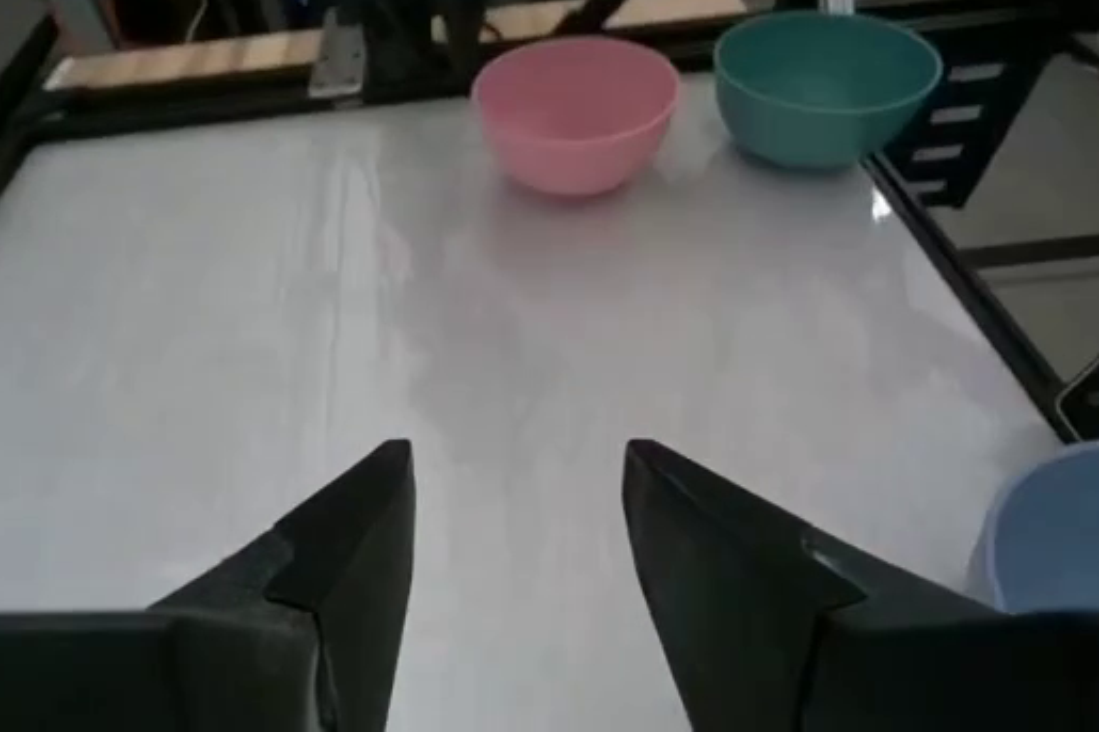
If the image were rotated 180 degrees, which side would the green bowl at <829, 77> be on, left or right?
left

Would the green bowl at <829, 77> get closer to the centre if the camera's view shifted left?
no

